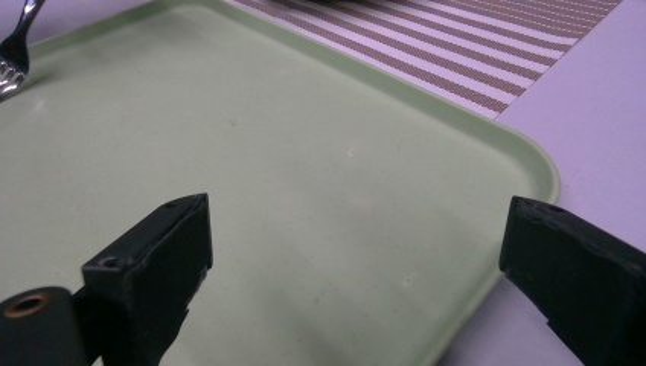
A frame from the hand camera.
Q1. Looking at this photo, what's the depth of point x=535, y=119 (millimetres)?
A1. Around 196 mm.

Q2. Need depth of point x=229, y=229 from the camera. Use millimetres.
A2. Around 159 mm.

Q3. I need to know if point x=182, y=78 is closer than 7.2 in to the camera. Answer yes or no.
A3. No.

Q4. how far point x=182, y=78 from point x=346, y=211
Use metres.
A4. Around 0.177 m.

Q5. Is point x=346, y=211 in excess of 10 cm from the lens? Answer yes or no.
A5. Yes.

